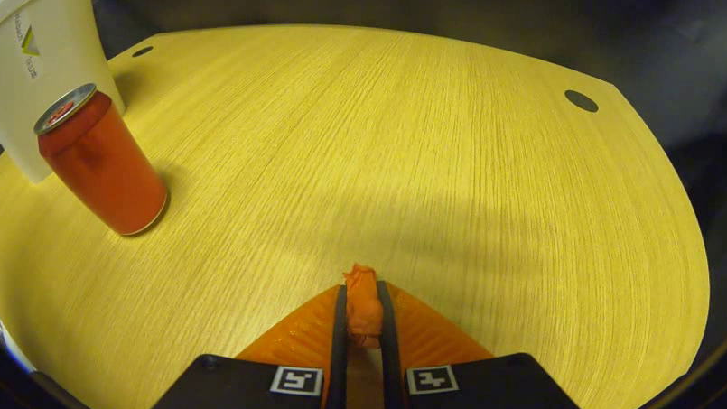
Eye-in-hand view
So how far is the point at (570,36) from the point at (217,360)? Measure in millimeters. 598 millimeters
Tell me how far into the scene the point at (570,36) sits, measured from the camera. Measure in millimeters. 314 millimeters
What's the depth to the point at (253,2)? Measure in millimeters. 387 millimeters
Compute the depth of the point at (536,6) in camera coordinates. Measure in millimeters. 289 millimeters
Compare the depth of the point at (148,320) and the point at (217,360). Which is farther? the point at (148,320)
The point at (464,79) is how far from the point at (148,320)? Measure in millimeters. 412 millimeters
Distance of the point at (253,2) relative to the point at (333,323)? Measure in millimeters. 589 millimeters
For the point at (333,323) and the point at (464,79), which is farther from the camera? the point at (464,79)
